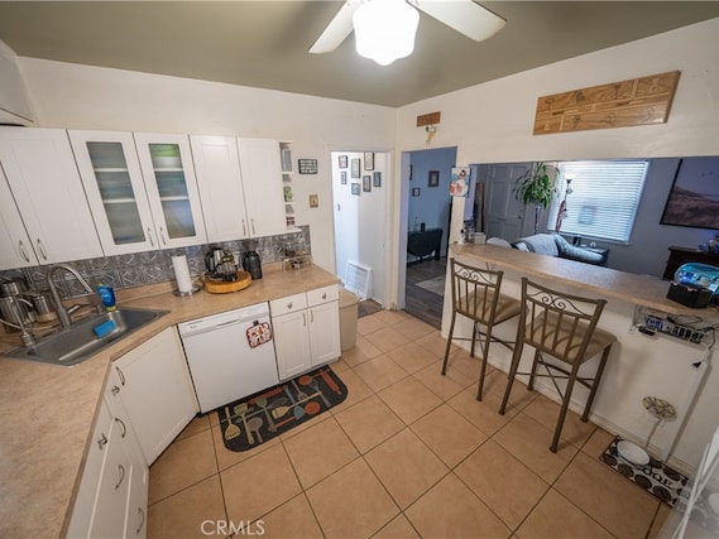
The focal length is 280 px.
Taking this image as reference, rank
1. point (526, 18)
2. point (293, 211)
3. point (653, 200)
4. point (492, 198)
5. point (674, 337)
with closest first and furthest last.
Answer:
point (526, 18), point (674, 337), point (293, 211), point (653, 200), point (492, 198)

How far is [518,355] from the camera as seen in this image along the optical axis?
6.41 ft

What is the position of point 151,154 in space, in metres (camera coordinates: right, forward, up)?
(-1.36, 1.88, 0.75)

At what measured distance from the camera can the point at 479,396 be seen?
2265 mm

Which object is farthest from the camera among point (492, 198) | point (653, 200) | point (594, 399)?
point (492, 198)

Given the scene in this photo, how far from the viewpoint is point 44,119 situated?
5.96 feet

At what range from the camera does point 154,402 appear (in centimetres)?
174

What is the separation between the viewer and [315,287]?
233cm

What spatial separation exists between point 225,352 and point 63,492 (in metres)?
1.22

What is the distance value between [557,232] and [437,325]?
297cm

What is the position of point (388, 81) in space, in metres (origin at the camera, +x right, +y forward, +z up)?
(0.24, 2.24, 1.49)

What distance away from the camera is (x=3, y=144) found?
4.94 feet

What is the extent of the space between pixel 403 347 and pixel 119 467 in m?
2.32

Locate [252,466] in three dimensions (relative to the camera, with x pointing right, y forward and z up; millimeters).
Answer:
(-678, 1806, -1258)

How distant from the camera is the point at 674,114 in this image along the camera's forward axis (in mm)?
1495

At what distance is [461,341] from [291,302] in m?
1.87

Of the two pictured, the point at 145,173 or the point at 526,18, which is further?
the point at 145,173

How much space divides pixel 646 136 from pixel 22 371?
3.50 meters

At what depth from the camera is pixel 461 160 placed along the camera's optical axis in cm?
260

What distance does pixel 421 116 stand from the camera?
2870 mm

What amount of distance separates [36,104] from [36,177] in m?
0.57

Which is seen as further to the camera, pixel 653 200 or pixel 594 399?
pixel 653 200

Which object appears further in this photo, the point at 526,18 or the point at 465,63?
the point at 465,63
